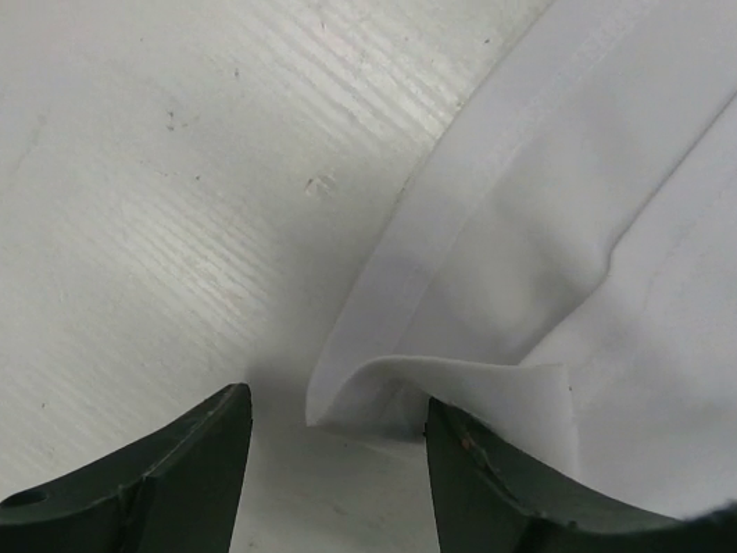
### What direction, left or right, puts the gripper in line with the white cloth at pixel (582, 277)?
right

